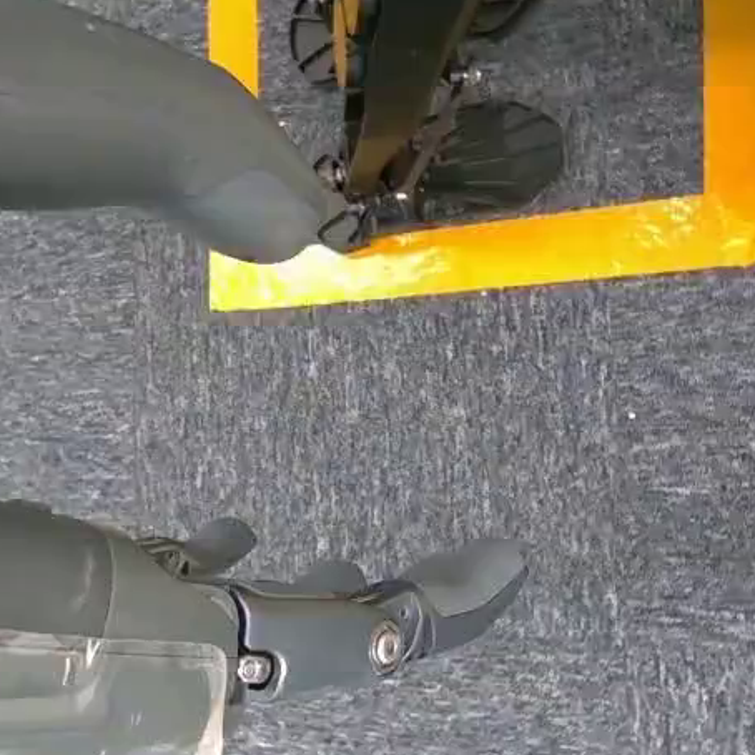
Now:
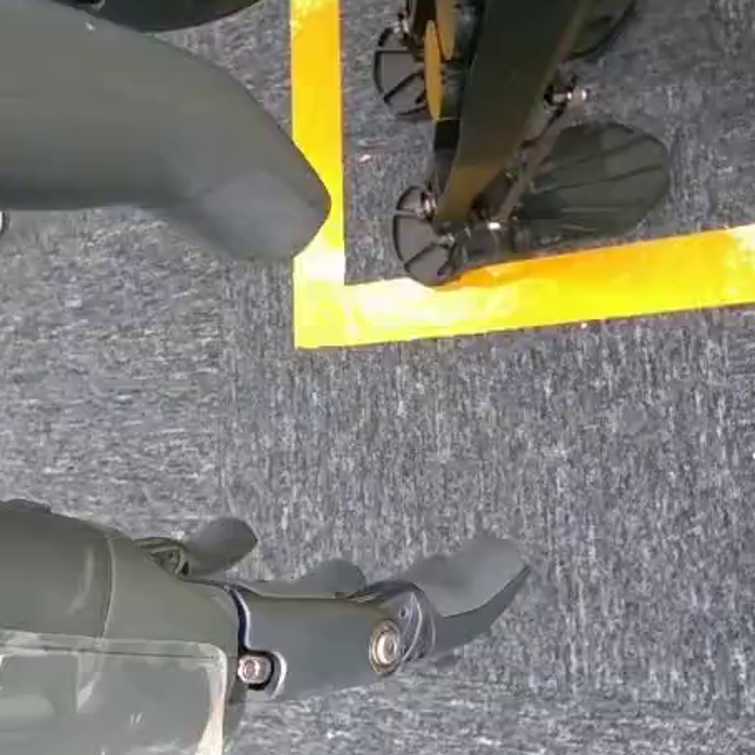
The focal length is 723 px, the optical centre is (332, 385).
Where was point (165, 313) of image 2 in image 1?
[80, 274]
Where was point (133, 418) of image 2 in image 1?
[47, 378]
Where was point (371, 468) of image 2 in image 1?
[283, 427]
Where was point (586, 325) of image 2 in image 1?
[485, 293]
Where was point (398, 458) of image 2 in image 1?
[309, 417]
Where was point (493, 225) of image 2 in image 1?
[400, 195]
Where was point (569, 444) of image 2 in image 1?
[468, 405]
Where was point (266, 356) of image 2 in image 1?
[182, 318]
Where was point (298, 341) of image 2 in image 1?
[213, 304]
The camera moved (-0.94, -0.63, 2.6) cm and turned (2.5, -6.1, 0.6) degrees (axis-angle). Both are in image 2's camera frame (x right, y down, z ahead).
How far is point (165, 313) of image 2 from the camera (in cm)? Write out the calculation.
Match in image 1: (80, 274)
Lens distortion: small
Corrected for the turn = (80, 274) rotated by (-2.5, 6.1, -0.6) degrees = (164, 311)
Parallax in y = 311 − 313 = -2 px, too small to triangulate
Depth ≈ 86.5 cm
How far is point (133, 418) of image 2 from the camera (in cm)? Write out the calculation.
Match in image 1: (47, 378)
Lens distortion: small
Corrected for the turn = (47, 378) rotated by (-2.5, 6.1, -0.6) degrees = (133, 412)
Parallax in y = 412 − 418 = -6 px, too small to triangulate
Depth ≈ 87.5 cm
